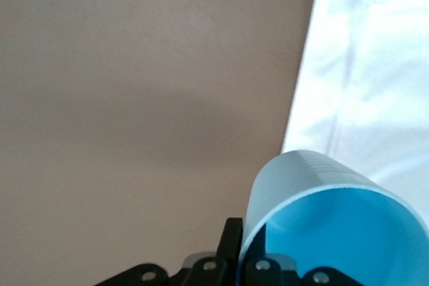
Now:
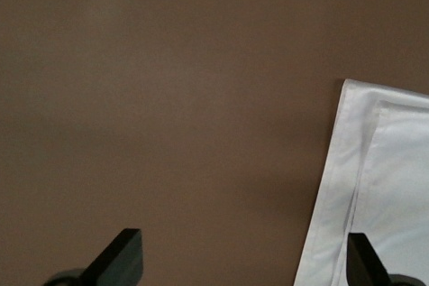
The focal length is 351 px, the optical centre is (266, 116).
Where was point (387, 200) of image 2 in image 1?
[383, 121]
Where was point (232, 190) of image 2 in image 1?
[181, 113]
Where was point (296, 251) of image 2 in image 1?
hidden
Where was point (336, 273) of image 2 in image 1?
hidden
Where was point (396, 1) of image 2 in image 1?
out of view
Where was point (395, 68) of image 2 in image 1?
out of view
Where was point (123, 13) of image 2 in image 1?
out of view
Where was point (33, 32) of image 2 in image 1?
out of view
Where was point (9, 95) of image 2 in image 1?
out of view
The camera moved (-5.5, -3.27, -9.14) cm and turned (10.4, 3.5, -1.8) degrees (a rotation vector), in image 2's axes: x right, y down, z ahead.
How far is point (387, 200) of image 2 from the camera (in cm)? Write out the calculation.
Same point in image 1: (383, 121)
Lens distortion: small
Corrected for the turn = (383, 121) rotated by (-10.4, -3.5, 1.8) degrees = (360, 188)
Shift in x = 360 - 387 = -27 px
Pixels from centre = 360 - 266 = 94 px
Depth = (focal length · move right - pixels from centre · move ahead) / shift = (351 · (-5.5) - 94 · (-9.14)) / (-27) = (-1930.5 - (-859.16)) / (-27) = -1071.34 / (-27) = 39.7 cm
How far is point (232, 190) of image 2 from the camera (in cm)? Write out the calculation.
Same point in image 1: (181, 113)
Lens distortion: small
Corrected for the turn = (181, 113) rotated by (-10.4, -3.5, 1.8) degrees = (156, 175)
Shift in x = 156 - 232 = -76 px
Pixels from centre = 156 - 266 = -110 px
Depth = (focal length · move right - pixels from centre · move ahead) / shift = (351 · (-5.5) - (-110) · (-9.14)) / (-76) = (-1930.5 - 1005.4) / (-76) = -2935.9 / (-76) = 38.6 cm
